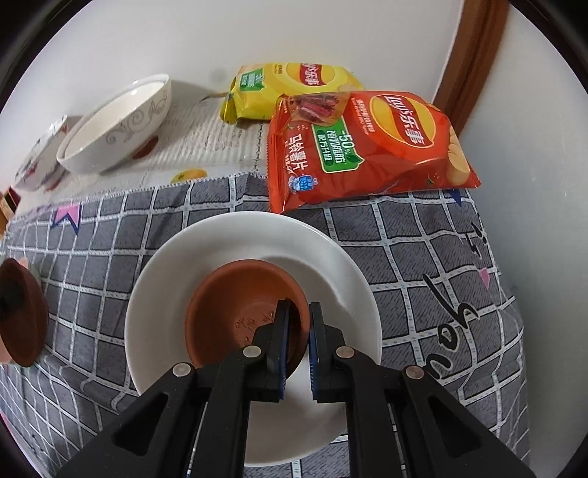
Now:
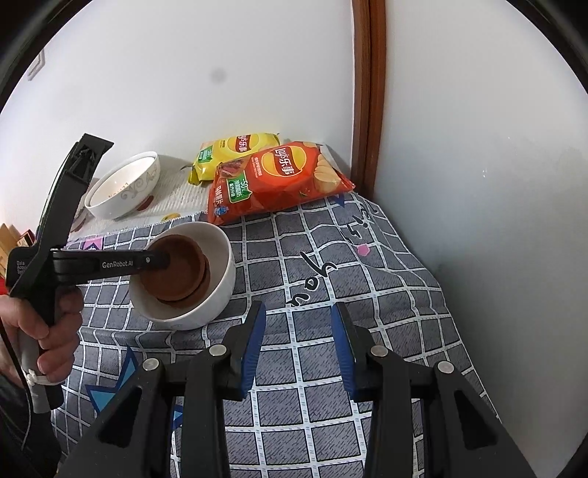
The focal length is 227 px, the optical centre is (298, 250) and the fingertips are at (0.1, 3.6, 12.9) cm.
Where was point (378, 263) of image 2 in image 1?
[497, 298]
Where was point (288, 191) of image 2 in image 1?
[414, 170]
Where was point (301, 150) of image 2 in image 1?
[425, 109]
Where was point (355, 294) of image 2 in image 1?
[491, 353]
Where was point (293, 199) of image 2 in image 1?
[417, 184]
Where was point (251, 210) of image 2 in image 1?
[356, 190]
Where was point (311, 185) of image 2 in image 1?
[441, 170]
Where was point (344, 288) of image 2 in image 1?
[485, 348]
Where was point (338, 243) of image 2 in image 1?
[472, 271]
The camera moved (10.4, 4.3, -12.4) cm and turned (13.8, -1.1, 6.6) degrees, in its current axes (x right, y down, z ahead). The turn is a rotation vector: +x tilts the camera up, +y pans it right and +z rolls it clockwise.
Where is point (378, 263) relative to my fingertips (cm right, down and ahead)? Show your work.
Match in image 1: (497, 298)
Lens distortion: too large to triangulate
Depth by eye: about 25.8 cm
Right of the camera: about 9.4 cm
Down from the camera: about 1.5 cm
From the fingertips = (right, down, depth) - fingertips = (9.4, 1.5, 25.8) - (0.1, 3.6, 12.9) = (9.3, -2.1, 12.9) cm
Is that point where the fingertips would close? no
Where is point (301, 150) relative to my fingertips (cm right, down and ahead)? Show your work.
Match in image 1: (425, 109)
Lens distortion: too large to triangulate
Depth by eye: about 30.4 cm
Right of the camera: about 0.3 cm
Down from the camera: about -14.4 cm
From the fingertips = (right, down, depth) - fingertips = (0.3, -14.4, 30.4) - (0.1, 3.6, 12.9) = (0.2, -18.0, 17.5) cm
Is that point where the fingertips would close? no
